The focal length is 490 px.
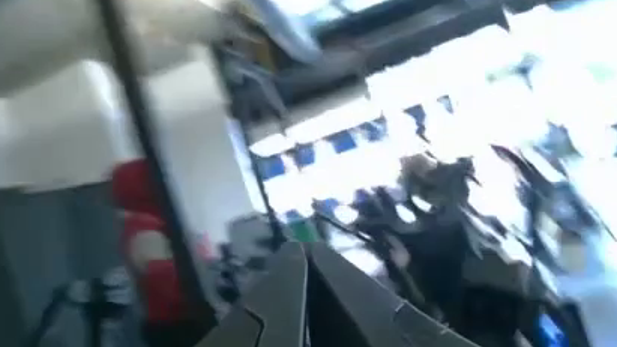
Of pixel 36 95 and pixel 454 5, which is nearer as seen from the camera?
pixel 36 95

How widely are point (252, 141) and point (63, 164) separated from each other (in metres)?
1.532

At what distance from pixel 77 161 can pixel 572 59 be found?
4.080m

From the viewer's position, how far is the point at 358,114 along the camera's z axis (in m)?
4.463

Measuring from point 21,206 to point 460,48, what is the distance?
366.6 cm

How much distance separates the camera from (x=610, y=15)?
4198 millimetres

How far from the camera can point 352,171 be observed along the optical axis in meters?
4.400

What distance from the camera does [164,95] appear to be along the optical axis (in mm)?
4345

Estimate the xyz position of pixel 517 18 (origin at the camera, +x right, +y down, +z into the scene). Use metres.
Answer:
(1.747, -1.303, 4.292)

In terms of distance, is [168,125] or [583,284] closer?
[583,284]

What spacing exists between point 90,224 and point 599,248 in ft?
12.095

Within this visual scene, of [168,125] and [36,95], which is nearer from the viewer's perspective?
[36,95]

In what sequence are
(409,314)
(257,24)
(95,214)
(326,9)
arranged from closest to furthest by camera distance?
(409,314)
(95,214)
(326,9)
(257,24)

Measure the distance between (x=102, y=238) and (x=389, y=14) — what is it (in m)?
3.056

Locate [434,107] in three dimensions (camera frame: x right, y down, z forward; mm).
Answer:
(1089, -576, 4392)

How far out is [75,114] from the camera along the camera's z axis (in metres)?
3.558

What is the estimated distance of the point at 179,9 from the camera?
3811 millimetres

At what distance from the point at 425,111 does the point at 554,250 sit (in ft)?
4.948

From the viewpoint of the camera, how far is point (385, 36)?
444.0 cm

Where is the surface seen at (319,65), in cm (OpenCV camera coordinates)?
(8.5, -98.8, 452.0)

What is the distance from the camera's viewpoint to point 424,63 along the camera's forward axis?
441.1 centimetres

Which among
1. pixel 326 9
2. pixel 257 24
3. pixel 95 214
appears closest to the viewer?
pixel 95 214

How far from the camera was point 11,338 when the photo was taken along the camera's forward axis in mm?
2460
